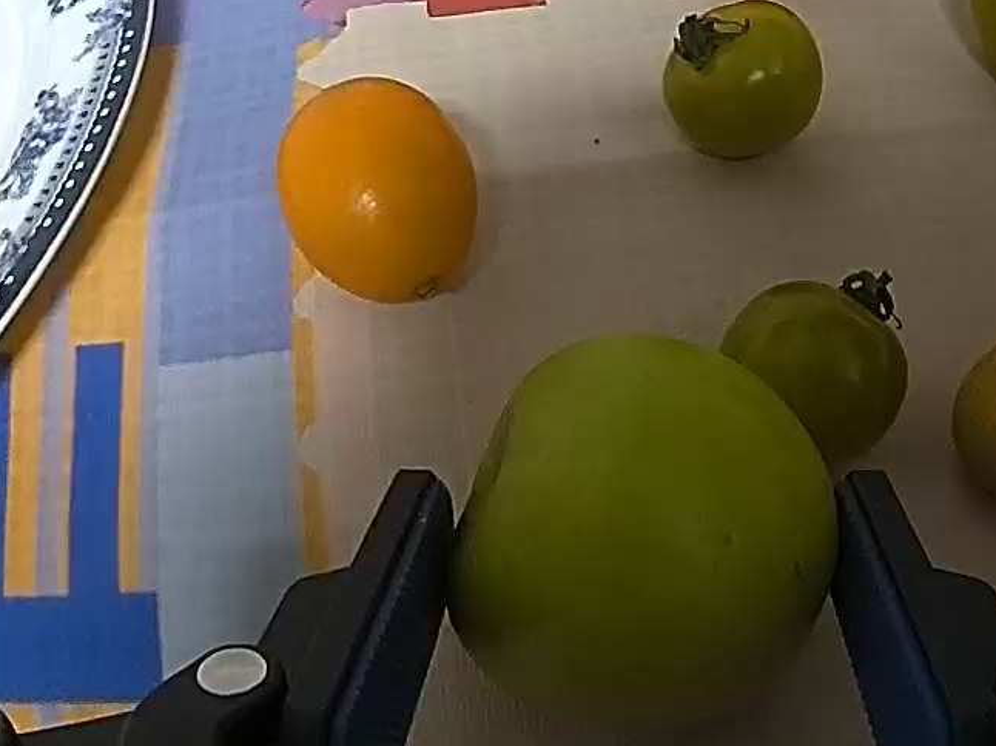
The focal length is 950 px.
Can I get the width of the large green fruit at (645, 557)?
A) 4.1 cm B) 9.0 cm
A
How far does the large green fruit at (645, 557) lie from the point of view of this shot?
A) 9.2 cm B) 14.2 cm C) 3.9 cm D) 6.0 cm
A
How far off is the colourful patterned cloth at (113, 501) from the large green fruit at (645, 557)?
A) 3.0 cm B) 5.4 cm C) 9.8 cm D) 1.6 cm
C
